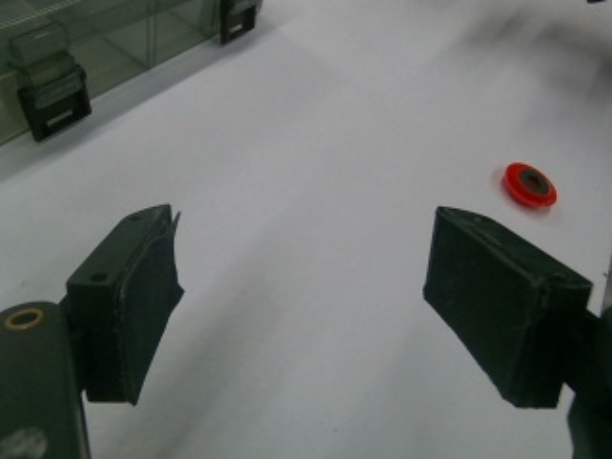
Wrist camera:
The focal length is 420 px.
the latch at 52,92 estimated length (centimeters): 3.8
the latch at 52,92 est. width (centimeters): 2.6
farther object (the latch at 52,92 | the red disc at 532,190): red disc
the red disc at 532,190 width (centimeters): 2.7
